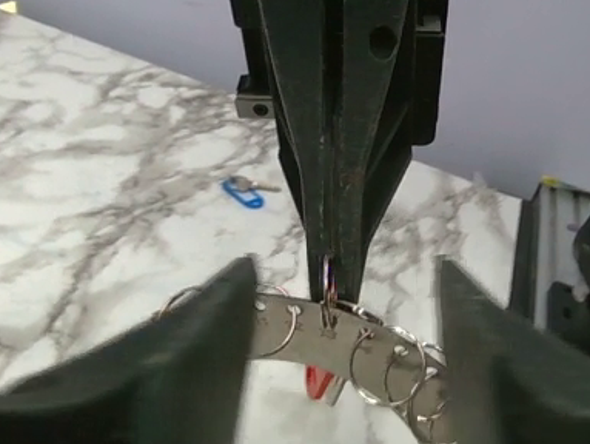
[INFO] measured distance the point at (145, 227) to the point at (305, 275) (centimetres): 13.9
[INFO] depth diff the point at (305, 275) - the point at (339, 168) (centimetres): 33.4
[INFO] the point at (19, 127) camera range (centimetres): 60.6
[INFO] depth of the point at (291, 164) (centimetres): 22.5
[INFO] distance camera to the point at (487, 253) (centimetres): 58.3
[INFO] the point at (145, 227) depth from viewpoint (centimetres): 52.3
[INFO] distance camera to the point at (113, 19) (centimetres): 82.1
